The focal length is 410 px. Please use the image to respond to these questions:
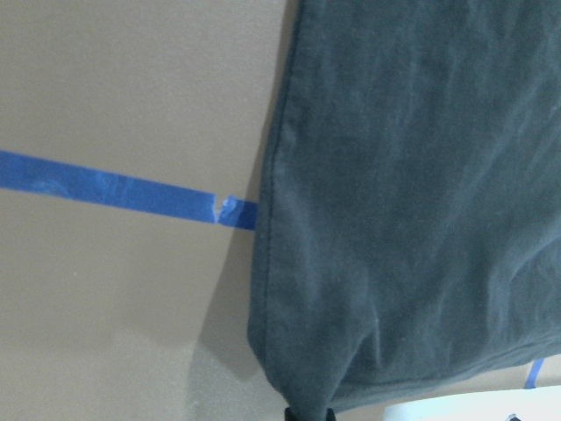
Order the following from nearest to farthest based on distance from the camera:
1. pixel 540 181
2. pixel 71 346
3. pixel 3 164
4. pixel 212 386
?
pixel 3 164, pixel 71 346, pixel 212 386, pixel 540 181

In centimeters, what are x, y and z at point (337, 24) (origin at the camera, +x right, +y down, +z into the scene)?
(1.9, -6.2, 13.3)

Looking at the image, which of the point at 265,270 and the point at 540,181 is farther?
the point at 540,181

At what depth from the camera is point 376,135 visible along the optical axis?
15.3 centimetres

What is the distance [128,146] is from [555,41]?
0.184 m

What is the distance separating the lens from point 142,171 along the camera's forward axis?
0.405 ft

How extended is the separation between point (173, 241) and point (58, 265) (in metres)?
0.034

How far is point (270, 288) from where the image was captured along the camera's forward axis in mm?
146

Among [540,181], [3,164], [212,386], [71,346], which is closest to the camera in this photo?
[3,164]

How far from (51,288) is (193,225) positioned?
0.046 metres

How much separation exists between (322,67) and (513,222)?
131 mm

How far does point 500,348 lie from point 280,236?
14.8 cm

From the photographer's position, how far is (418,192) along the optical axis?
16.9 centimetres

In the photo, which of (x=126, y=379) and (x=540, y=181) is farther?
(x=540, y=181)

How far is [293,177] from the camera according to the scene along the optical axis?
0.143m

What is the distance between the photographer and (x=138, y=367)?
0.142m

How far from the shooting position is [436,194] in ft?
0.569

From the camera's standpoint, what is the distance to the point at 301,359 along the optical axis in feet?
0.488

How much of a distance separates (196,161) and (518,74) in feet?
0.472

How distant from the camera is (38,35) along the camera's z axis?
10.2 cm

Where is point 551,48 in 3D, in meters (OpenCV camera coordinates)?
(0.119, -0.072, 0.178)

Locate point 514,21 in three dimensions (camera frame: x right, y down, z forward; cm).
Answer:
(9.6, -7.8, 16.6)
